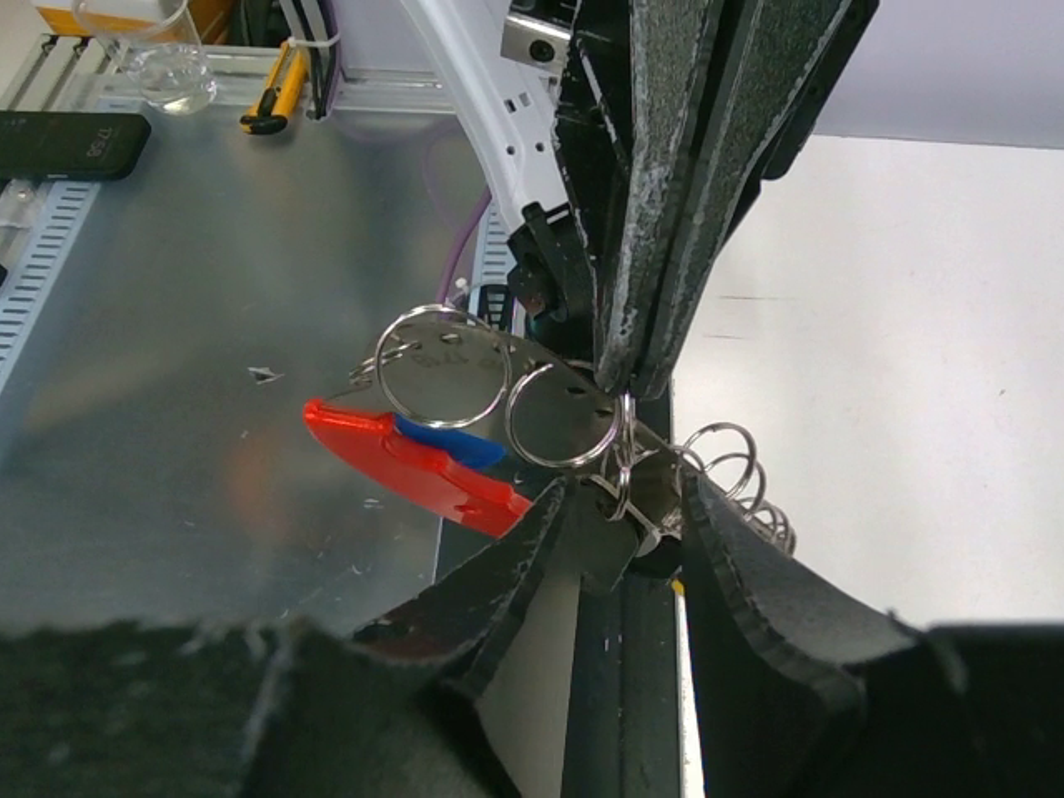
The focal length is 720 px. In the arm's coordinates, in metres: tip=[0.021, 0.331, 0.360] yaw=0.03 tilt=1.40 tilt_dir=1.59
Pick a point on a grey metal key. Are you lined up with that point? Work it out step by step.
Grey metal key: pixel (604, 546)
Going straight down, the gripper lands at: (627, 510)
Offset right in the picture ≈ -0.004 m
Offset up in the picture ≈ -0.007 m
Picture right, in the arm's axes = (cos(yaw), sin(yaw)) = (cos(0.03), sin(0.03)) = (1.000, 0.030)
Picture up, in the arm's axes = (-sin(yaw), cos(yaw)) = (-0.030, 1.000)
Move = offset right × picture right + offset up × picture up = -0.004 × (1.000, 0.030) + (-0.007) × (-0.030, 1.000) = (-0.004, -0.007) m
Goal = tip + move = (0.021, 0.331) + (-0.004, -0.007) = (0.017, 0.324) m
Distance to move = √((-0.004)² + (-0.007)²) = 0.008 m
Lined up (within 0.02 m)? 0.008 < 0.02, so yes
